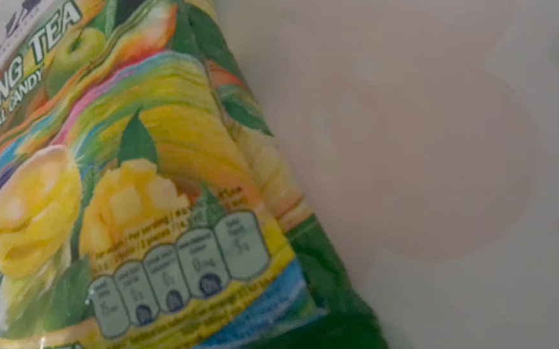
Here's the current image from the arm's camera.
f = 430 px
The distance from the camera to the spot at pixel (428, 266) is 13.2 centimetres.
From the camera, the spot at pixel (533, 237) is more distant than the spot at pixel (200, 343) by 2.9 centimetres.
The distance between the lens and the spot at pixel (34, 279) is 11.0 centimetres.
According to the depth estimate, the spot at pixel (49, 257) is 10.9 centimetres from the camera.
